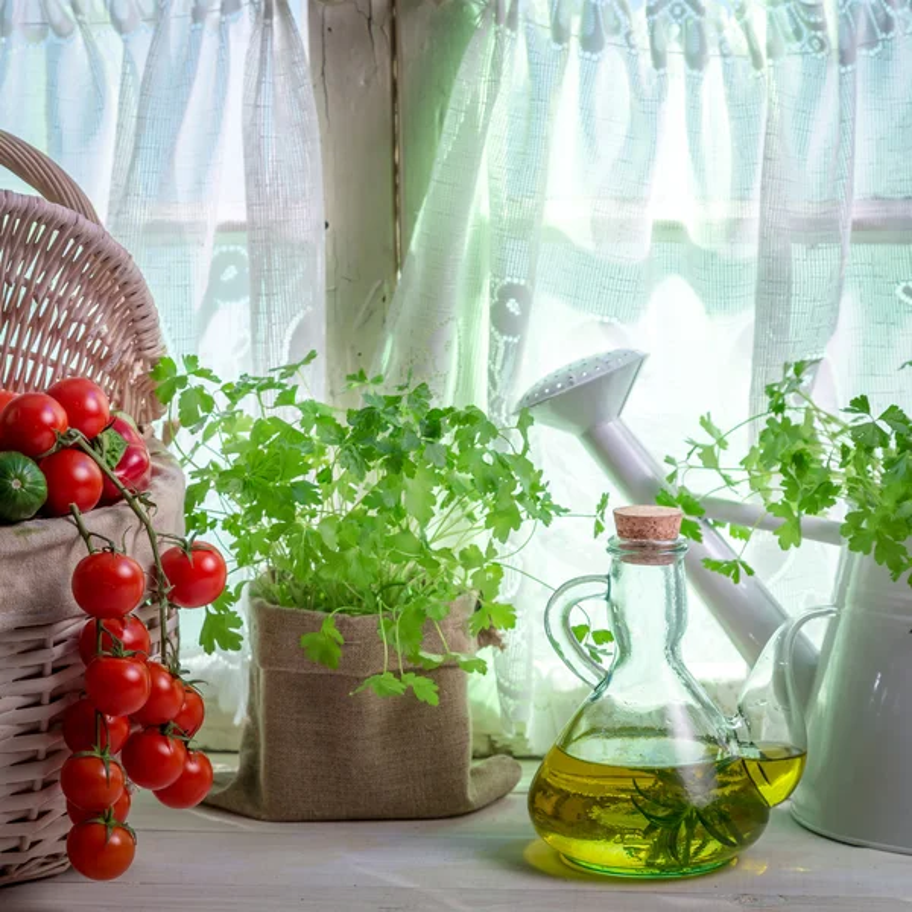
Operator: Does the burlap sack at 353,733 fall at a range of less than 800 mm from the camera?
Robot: no
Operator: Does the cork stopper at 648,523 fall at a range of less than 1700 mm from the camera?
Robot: yes
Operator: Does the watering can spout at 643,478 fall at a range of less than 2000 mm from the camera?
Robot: yes
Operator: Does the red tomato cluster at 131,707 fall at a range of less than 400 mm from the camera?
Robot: no
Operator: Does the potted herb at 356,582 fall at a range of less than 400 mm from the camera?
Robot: no
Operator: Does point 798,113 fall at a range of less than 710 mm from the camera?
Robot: no
